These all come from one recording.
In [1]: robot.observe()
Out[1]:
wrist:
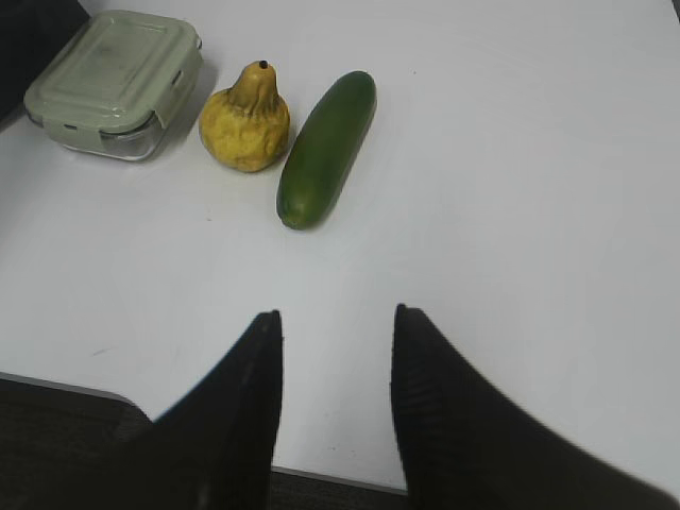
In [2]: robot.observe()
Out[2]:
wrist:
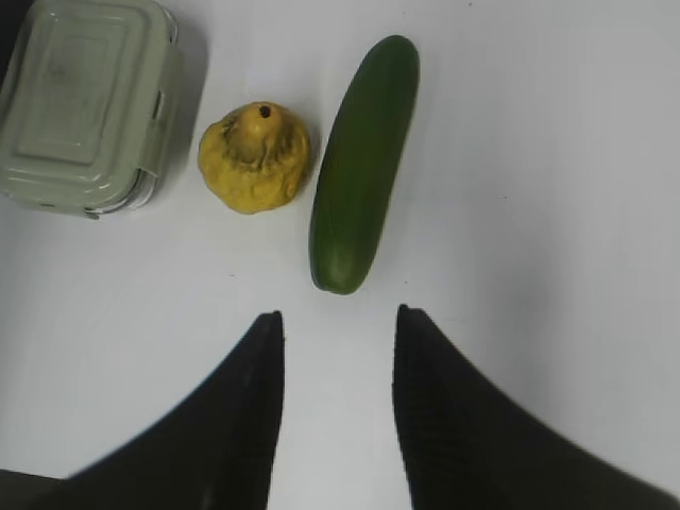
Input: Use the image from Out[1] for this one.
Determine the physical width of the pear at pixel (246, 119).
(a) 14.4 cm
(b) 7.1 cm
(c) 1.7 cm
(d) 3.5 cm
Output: b
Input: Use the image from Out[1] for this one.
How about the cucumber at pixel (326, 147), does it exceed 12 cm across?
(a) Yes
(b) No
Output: b
